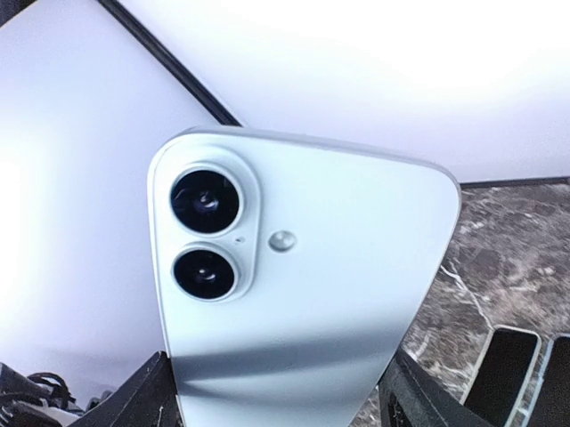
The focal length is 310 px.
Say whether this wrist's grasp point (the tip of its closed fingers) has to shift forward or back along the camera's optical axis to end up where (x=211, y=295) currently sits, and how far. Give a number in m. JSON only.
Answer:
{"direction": "back", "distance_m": 0.024}

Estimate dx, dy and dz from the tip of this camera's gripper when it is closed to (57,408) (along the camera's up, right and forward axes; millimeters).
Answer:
(-140, -216, 110)

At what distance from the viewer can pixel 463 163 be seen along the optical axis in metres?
0.51

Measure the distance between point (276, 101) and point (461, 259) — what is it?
50.7 cm

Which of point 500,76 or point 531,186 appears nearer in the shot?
point 500,76

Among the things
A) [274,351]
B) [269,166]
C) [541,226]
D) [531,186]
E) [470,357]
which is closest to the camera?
[269,166]

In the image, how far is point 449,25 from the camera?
332 millimetres

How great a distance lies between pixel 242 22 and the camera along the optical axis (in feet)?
1.70

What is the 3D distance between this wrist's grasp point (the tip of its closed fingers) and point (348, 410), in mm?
38

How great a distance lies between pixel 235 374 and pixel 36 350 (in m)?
0.69

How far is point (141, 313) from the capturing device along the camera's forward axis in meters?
0.65

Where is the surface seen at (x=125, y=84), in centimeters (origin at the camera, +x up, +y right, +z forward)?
(31.3, -36.7, 63.2)

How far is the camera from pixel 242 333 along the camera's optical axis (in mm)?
79

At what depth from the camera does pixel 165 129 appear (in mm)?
701

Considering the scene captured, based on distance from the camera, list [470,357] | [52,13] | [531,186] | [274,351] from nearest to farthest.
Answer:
1. [274,351]
2. [470,357]
3. [531,186]
4. [52,13]

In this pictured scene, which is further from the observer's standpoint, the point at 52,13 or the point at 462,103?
the point at 52,13

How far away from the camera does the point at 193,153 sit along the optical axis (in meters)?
0.06

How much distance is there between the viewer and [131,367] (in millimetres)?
618

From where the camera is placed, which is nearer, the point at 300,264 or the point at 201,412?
the point at 300,264

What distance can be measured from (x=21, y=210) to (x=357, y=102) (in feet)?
2.37

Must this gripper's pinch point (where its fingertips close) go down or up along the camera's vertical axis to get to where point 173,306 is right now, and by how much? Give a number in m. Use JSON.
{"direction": "up", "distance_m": 0.028}

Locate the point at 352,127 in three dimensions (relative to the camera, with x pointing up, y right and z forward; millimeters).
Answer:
(183, 159, 614)

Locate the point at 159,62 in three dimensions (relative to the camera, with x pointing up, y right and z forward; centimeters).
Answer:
(39.4, -30.4, 68.6)

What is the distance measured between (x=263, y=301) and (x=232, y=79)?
70.2 cm

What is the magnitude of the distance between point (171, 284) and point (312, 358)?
0.153ft

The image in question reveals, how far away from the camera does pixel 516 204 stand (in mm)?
418

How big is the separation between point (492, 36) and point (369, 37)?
0.654 feet
